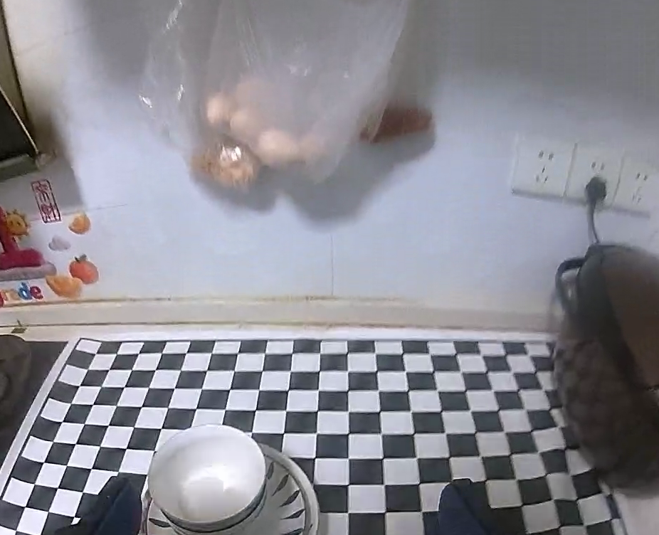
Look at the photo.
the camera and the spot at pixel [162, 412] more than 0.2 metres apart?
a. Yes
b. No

a. Yes

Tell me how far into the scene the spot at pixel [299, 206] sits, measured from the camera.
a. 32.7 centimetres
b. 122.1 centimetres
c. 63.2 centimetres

c. 63.2 centimetres

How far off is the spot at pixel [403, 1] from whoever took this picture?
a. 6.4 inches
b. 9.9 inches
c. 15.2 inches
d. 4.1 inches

c. 15.2 inches

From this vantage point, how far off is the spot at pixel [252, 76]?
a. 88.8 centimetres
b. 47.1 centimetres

b. 47.1 centimetres

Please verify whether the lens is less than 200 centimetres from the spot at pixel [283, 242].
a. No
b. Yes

b. Yes

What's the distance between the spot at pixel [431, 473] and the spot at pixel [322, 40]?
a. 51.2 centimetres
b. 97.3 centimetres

a. 51.2 centimetres

